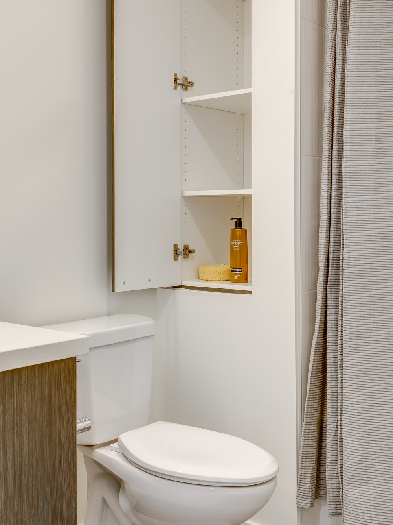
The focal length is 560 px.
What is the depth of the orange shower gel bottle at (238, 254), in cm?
192.7
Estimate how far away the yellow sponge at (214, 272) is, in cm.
199.8
